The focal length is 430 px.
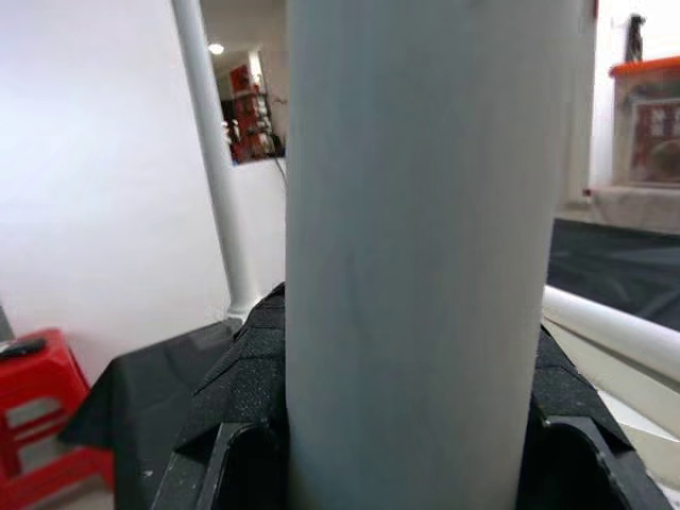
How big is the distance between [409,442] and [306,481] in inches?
0.65

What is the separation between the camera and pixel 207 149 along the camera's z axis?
0.565 meters

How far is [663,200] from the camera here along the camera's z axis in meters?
0.893

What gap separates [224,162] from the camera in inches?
22.79

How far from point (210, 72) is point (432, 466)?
0.587 metres

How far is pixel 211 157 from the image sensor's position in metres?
0.569

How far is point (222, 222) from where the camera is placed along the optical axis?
0.596 metres

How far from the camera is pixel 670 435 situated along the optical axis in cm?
28.4

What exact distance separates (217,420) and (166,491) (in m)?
0.010

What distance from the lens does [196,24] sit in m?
0.528

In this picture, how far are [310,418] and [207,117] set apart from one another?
1.832 ft

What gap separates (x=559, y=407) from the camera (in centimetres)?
6.0

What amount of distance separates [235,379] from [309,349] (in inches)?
0.62

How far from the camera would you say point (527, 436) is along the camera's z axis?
0.061 m

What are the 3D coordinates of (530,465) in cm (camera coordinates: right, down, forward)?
(2.8, 3.1, 6.1)

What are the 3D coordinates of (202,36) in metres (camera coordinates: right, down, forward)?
(-0.171, -0.270, 0.537)

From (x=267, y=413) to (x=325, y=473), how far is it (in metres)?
0.011

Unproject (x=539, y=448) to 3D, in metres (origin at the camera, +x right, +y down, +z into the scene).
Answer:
(0.028, 0.028, 0.060)
